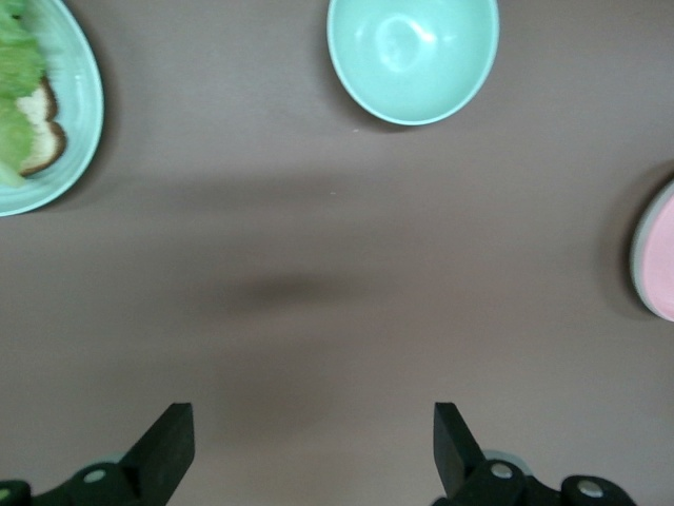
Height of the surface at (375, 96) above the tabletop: 0.7 inches.
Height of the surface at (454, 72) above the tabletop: 1.2 inches.
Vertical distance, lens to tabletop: 15.2 inches.
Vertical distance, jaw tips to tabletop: 9.7 inches.
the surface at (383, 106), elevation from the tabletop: 1.0 inches.
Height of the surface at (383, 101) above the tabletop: 0.8 inches.
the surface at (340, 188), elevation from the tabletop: 0.0 inches.
